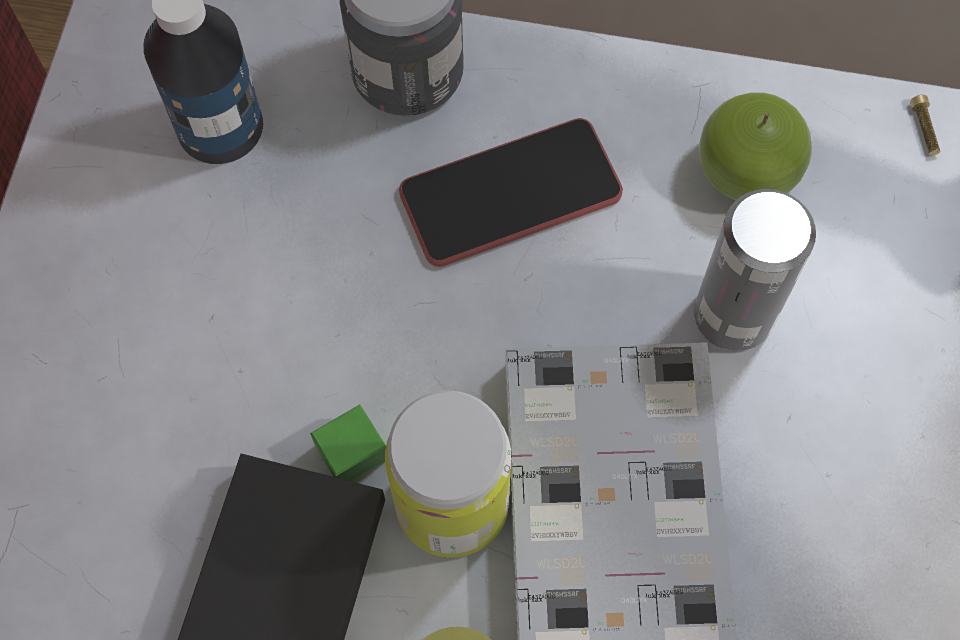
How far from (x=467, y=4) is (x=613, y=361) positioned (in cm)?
74.9

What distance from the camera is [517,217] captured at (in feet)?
3.111

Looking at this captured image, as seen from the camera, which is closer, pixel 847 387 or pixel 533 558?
pixel 533 558

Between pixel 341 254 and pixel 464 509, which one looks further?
pixel 341 254

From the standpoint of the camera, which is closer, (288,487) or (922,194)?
(288,487)

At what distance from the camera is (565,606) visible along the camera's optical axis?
82.7 cm

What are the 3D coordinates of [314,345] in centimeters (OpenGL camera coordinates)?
(-10.9, -1.7, -92.3)

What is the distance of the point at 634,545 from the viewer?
0.841 meters

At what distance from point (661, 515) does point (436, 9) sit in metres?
0.345

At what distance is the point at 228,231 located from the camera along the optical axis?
0.955 meters

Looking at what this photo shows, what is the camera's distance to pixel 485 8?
1.530 meters

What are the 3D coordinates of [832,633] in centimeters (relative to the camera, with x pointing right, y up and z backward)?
(21.3, -19.0, -85.1)

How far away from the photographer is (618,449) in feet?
2.833

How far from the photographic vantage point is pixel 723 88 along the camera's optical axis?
99.5cm

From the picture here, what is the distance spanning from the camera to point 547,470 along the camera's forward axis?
85.9 cm

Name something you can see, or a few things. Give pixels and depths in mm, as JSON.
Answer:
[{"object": "phone", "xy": [510, 192], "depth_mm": 956}, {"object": "jar", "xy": [449, 473], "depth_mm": 761}]

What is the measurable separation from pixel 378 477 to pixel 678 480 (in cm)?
18.8

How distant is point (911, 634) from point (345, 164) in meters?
0.479
